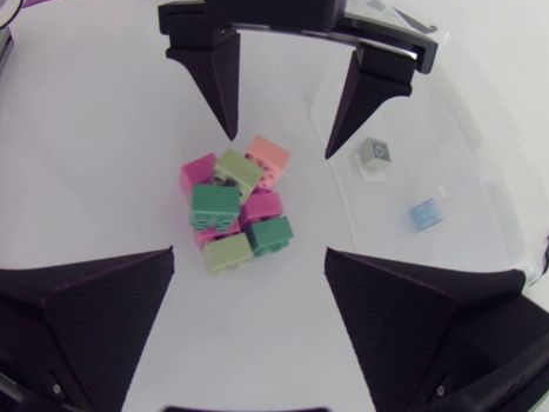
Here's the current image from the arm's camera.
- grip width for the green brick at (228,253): 2.4 cm
